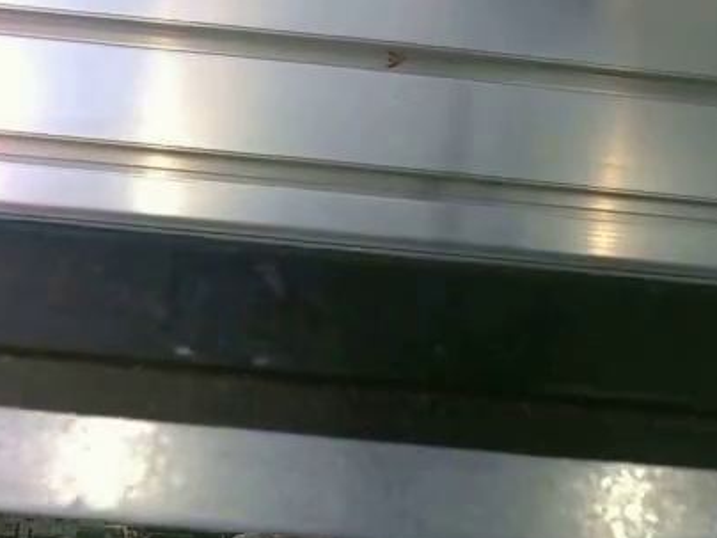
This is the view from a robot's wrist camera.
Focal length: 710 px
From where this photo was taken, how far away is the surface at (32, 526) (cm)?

Roughly 18.8 cm.

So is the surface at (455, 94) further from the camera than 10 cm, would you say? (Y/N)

Y

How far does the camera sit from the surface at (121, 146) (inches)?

Around 8.6 in.

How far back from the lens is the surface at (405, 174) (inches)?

Maybe 8.8 in.

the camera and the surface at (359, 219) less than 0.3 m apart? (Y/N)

Y

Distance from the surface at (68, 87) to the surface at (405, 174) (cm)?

About 10.9 cm.

